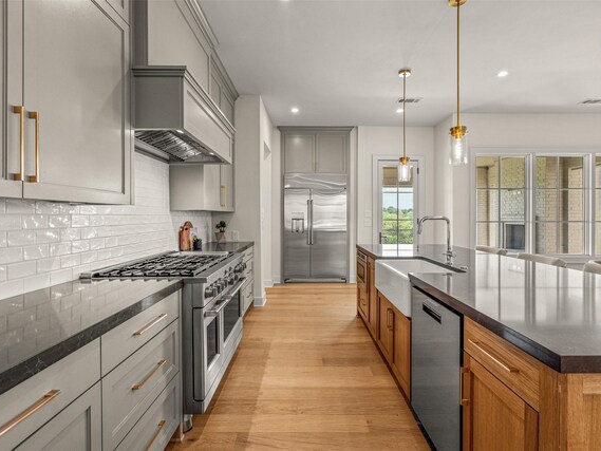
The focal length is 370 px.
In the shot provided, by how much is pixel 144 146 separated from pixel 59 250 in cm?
95

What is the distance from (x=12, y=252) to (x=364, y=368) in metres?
2.41

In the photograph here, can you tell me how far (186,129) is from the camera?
201 cm

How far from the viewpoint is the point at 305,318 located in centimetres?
427

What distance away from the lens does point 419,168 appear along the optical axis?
6550 millimetres

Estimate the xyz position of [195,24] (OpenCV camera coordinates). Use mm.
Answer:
(-813, -1564, 2859)

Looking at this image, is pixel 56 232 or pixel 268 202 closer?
pixel 56 232

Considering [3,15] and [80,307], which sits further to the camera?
[80,307]

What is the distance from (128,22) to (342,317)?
350 centimetres

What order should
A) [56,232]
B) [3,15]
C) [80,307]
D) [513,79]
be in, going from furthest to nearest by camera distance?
1. [513,79]
2. [56,232]
3. [80,307]
4. [3,15]

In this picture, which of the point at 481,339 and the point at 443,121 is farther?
the point at 443,121

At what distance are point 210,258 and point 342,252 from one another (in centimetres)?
385

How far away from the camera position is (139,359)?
4.80ft

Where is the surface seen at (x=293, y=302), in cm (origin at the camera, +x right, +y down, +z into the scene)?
(-10, 106, 504)

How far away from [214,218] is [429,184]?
12.9ft

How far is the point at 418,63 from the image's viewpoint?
3823 millimetres

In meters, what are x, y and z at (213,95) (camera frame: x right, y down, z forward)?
(-0.84, -1.27, 3.58)

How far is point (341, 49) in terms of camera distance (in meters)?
3.48

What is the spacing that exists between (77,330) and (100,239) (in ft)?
4.17

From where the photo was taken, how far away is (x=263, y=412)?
226cm

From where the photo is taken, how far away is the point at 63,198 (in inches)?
54.6

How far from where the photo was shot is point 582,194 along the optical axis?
565 centimetres

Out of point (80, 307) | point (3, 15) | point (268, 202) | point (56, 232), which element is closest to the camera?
point (3, 15)
